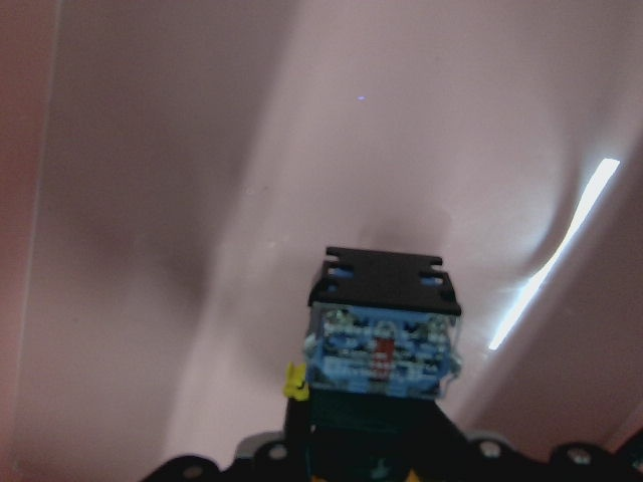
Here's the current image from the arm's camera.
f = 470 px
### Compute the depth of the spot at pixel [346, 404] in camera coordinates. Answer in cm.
Around 11.4 centimeters.

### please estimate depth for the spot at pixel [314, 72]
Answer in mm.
Around 121 millimeters.

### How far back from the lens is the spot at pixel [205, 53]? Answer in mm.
Around 120 millimeters.

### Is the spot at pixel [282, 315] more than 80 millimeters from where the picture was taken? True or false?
True.

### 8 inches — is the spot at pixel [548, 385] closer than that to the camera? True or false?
True.

